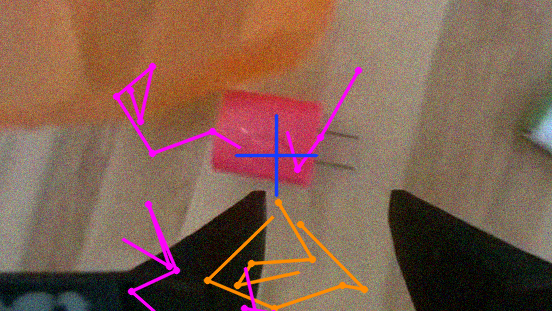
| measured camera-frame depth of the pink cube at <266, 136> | 13.3 cm |
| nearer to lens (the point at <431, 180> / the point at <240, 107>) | the point at <240, 107> |
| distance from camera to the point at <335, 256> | 16.5 cm |
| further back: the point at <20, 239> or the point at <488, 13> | the point at <20, 239> |
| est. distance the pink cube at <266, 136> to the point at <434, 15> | 9.6 cm |
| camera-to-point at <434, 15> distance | 15.6 cm |
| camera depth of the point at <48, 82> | 17.6 cm |
